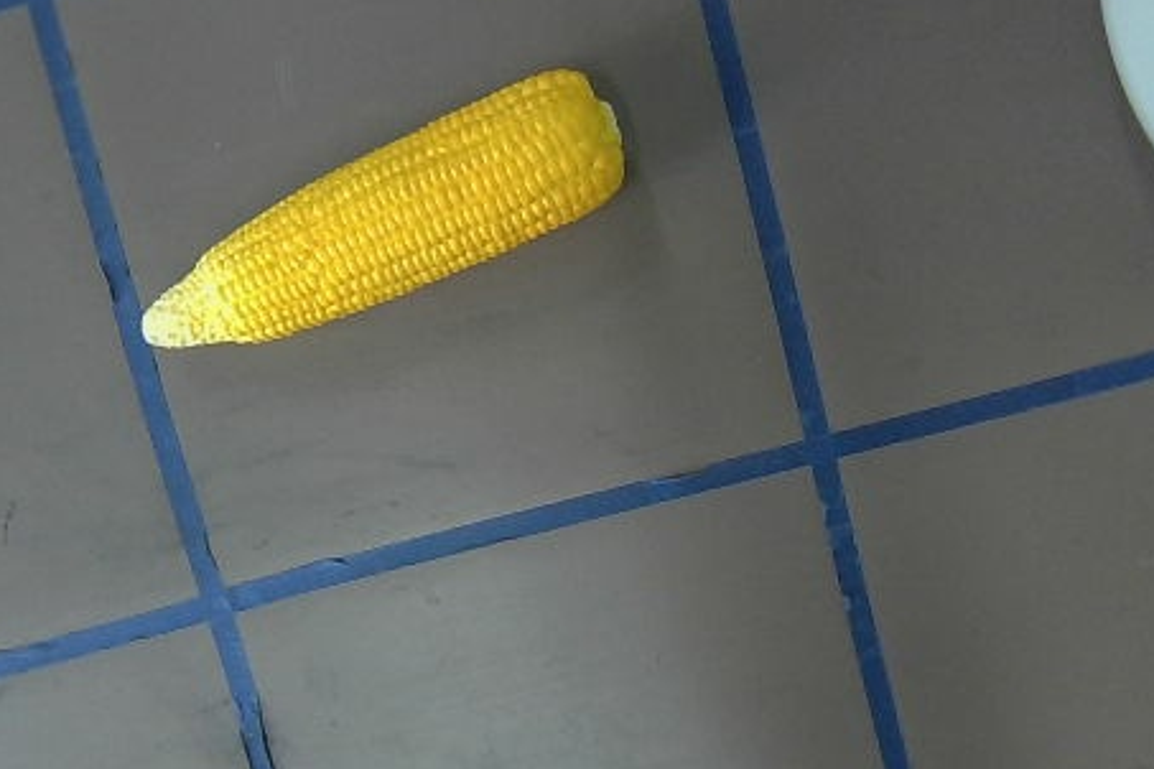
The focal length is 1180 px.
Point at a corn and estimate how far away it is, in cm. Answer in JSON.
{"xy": [526, 159], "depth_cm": 38.9}
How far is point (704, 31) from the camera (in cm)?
42.8
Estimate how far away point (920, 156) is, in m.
0.430
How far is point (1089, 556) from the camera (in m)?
0.444
